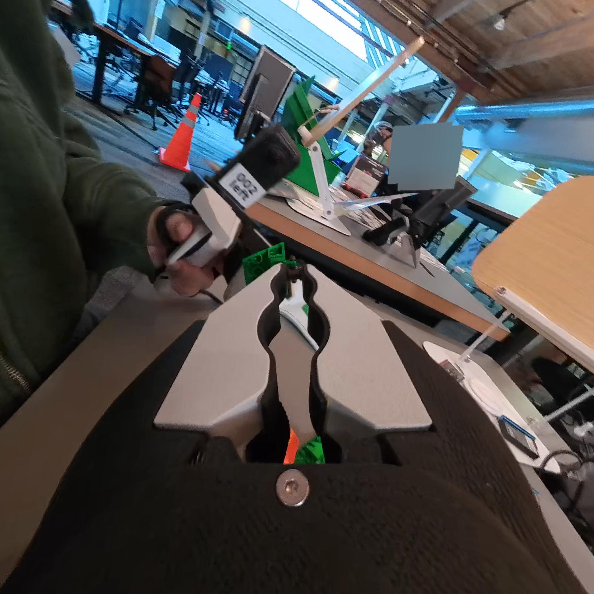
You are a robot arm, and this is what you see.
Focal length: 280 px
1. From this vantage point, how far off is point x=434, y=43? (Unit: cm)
About 479.4 cm
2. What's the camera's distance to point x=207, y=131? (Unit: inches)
About 187.4 in
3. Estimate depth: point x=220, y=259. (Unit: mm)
About 257 mm
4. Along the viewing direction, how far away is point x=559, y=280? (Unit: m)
About 0.430 m
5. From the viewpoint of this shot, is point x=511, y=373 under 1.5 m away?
Nope
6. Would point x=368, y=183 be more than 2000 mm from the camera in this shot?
Nope
